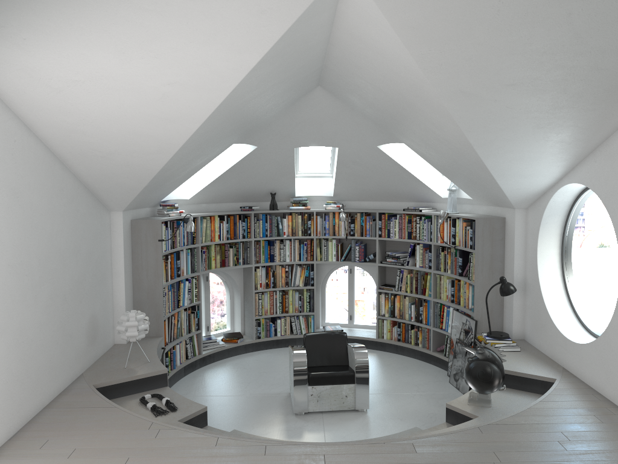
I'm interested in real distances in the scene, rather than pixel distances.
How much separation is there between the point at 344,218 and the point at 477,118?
3692 mm

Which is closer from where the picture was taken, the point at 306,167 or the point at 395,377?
the point at 395,377

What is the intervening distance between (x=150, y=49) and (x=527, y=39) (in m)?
2.25

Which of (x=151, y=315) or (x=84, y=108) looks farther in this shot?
(x=151, y=315)

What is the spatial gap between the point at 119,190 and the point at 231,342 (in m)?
3.22

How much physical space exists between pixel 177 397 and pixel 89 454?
138cm

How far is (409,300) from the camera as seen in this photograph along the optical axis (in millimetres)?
7546

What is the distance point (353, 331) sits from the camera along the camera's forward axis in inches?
324

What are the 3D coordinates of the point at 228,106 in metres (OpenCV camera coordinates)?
(-0.61, -0.83, 4.05)

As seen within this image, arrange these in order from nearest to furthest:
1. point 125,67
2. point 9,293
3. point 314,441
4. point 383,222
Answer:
1. point 125,67
2. point 9,293
3. point 314,441
4. point 383,222

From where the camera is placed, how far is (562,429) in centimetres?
388

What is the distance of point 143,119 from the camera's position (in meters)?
3.99

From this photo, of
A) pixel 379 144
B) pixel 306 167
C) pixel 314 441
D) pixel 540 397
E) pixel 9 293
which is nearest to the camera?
pixel 9 293

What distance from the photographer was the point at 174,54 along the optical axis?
10.7 feet

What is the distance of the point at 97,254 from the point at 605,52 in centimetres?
474

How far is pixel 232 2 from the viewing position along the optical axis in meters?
2.85

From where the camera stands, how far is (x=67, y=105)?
12.5ft

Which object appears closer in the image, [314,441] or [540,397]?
[540,397]

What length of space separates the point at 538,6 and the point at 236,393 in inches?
202

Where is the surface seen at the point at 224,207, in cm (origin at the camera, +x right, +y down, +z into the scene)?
(-124, -12, 779)

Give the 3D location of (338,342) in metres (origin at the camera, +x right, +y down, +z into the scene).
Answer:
(0.34, 1.47, 6.23)

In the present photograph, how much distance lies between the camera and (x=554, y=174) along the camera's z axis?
507cm

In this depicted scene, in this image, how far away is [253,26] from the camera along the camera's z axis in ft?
9.97
